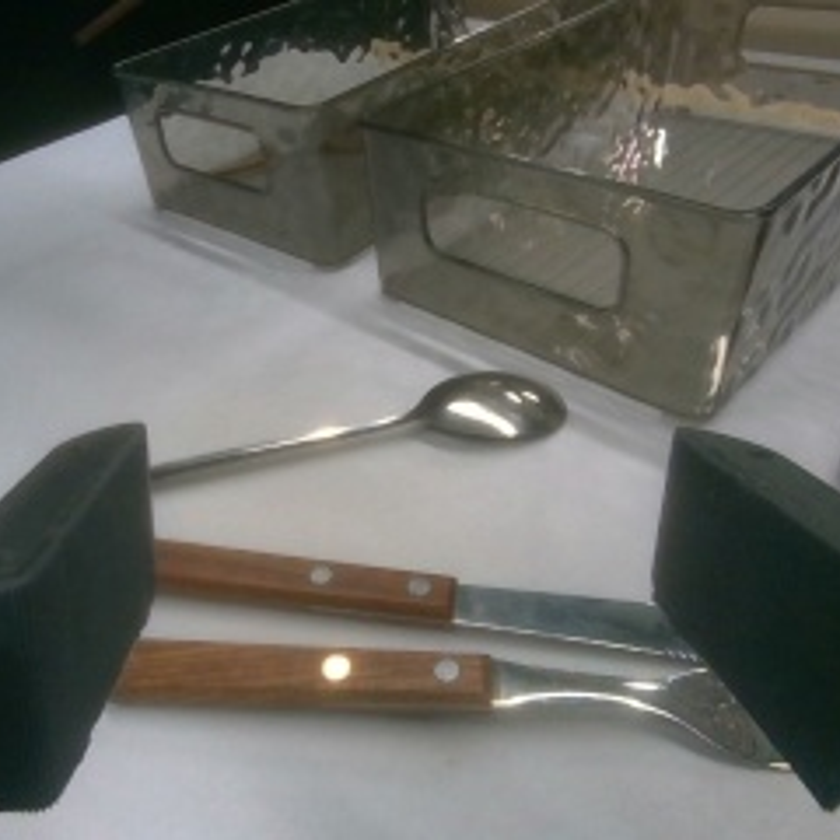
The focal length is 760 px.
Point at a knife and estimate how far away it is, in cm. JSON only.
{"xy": [267, 579], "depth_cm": 21.3}
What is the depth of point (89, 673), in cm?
7.7
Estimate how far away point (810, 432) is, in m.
0.24
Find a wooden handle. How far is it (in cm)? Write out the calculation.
Location: (180, 673)
Endpoints: (304, 704), (306, 648)
Span in pixels = sqrt((306 - 304)^2 + (704 - 648)^2) = 56 px
Physical span ≈ 1.3 cm
Depth = focal length * physical span / span in pixels = 760 * 1.3 / 56 = 17.6 cm
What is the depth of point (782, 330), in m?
0.27
